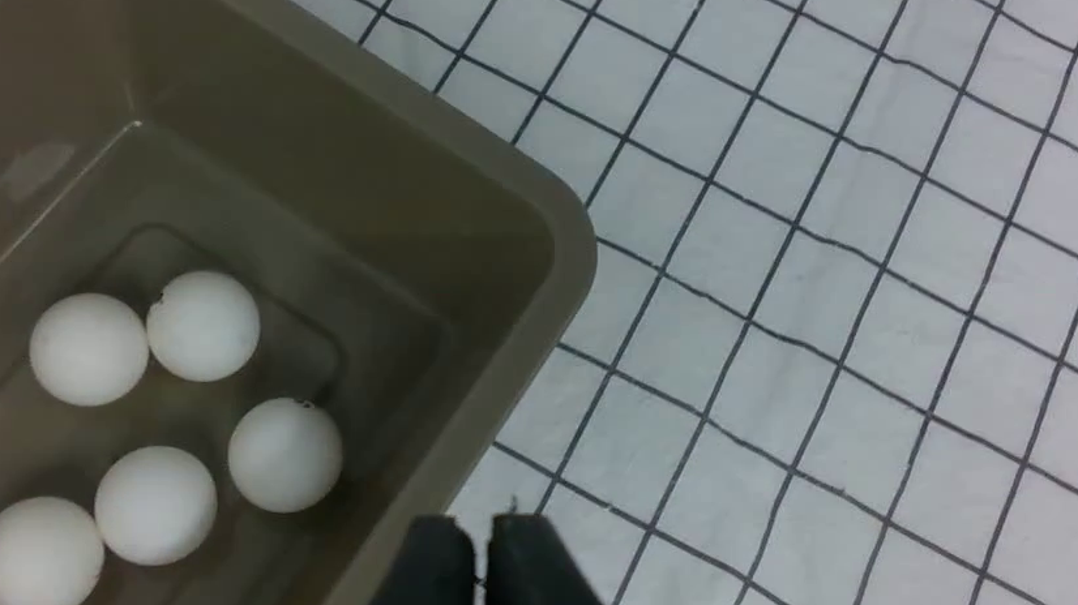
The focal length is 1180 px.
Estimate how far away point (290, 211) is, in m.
0.462
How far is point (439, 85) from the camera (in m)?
0.492
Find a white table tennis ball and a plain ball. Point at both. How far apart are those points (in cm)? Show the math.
White table tennis ball: pixel (157, 490), depth ≈ 38.6 cm
Plain ball: pixel (88, 350), depth ≈ 40.0 cm
Gap across the image ≈ 5.3 cm
Depth gap = 40.0 − 38.6 = 1.4 cm
Distance = √(gap across the image² + depth gap²) = √(5.3² + 1.4²) = 5.5 cm
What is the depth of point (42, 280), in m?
0.445
